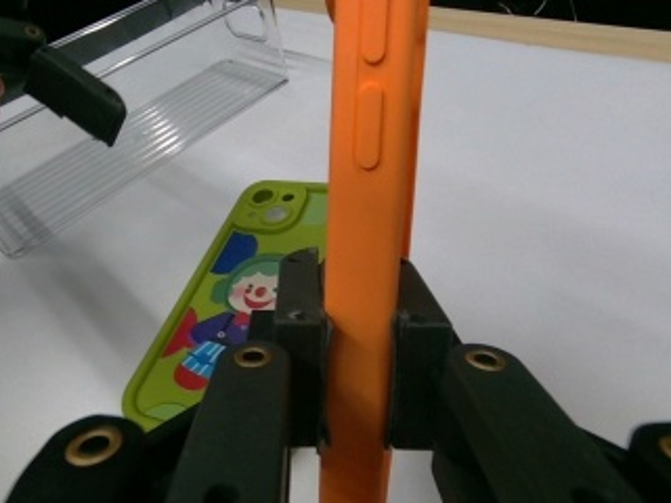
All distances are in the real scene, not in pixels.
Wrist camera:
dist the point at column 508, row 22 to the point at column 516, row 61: 13 centimeters
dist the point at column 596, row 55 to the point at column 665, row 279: 20 centimeters
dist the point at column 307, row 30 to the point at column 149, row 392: 39 centimeters
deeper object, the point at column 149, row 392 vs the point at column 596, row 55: The point at column 596, row 55
